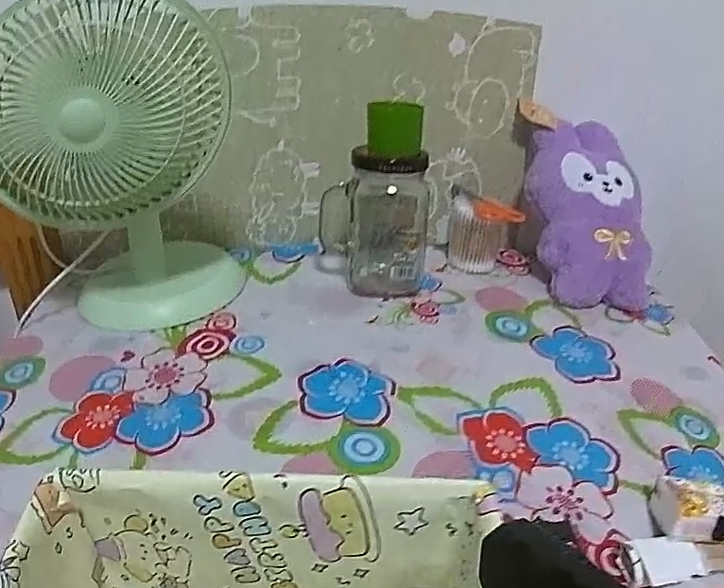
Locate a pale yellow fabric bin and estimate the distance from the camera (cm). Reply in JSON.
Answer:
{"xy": [266, 530], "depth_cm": 23.1}

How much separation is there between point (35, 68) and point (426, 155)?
34.7cm

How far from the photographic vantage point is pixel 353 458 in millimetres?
377

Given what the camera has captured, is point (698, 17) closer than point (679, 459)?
No

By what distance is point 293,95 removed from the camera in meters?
0.622

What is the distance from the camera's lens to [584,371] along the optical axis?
1.589 feet

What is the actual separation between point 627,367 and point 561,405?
0.345 feet

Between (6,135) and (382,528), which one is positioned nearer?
(382,528)

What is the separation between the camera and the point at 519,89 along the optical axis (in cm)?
63.9

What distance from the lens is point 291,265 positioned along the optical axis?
2.117ft

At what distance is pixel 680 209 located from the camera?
717mm

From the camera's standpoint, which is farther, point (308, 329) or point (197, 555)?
point (308, 329)

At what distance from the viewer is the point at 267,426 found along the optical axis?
0.401 m

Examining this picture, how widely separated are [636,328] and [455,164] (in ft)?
0.905

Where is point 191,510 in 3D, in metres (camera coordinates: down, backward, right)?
(0.089, -0.223, -0.072)

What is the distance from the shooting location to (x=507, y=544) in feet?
0.276

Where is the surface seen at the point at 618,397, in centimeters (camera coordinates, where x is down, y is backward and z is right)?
(7.7, -45.3, 21.8)

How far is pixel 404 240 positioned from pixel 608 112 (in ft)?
1.107
